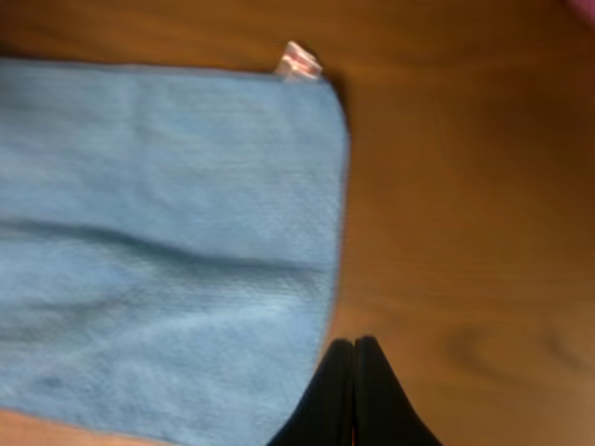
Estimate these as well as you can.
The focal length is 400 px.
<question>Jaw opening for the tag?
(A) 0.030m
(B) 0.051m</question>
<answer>(A)</answer>
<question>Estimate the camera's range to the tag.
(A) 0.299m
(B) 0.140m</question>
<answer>(A)</answer>
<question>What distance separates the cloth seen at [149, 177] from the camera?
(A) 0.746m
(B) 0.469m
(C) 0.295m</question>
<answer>(C)</answer>
